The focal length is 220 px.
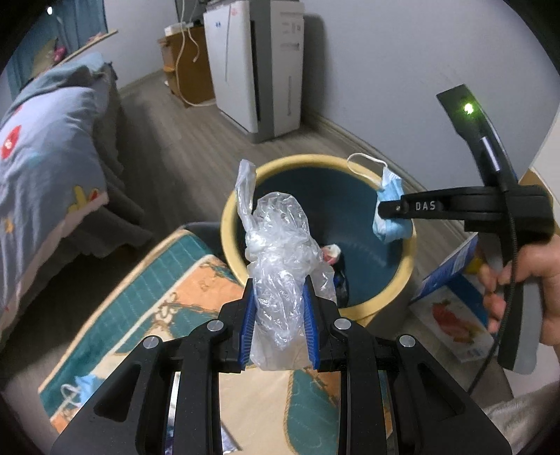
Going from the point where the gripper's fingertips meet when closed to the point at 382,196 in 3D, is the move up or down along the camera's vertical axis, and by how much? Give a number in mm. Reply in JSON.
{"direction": "up", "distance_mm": 74}

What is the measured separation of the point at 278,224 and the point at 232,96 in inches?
32.03

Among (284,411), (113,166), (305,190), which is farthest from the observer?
(113,166)

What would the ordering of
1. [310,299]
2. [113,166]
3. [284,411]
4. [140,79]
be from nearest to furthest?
[310,299], [284,411], [113,166], [140,79]

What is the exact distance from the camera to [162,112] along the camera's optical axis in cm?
107.0

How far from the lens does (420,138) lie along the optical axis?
49.3cm

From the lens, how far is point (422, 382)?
1.86 inches

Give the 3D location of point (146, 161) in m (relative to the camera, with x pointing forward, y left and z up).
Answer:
(0.776, 0.583, 0.308)

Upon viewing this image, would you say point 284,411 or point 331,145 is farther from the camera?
point 331,145

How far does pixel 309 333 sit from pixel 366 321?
0.483 ft

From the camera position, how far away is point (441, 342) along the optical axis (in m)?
0.383

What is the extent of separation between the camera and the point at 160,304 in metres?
0.235

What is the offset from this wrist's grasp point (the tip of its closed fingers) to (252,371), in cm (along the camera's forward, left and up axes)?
(6.7, 3.0, -11.8)

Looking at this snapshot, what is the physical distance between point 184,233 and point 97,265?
512 millimetres

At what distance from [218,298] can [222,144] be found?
2.395 ft

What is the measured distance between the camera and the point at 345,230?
43.9cm

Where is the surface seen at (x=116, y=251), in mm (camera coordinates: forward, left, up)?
(532, 514, -61)

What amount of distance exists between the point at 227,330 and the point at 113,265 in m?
0.655

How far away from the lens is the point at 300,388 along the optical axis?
186 mm

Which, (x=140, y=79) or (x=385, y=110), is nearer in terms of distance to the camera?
(x=385, y=110)

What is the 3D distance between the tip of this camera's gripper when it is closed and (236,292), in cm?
13.1

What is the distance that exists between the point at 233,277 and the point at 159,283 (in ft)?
0.342

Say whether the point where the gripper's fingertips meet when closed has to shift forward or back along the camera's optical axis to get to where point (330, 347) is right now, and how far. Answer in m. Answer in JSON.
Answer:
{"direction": "back", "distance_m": 0.062}

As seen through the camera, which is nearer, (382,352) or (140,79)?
(382,352)

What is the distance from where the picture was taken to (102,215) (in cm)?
35.2

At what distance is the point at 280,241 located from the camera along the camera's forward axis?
5.13 inches

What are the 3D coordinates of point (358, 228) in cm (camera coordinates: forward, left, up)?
(39.7, -15.1, 0.7)
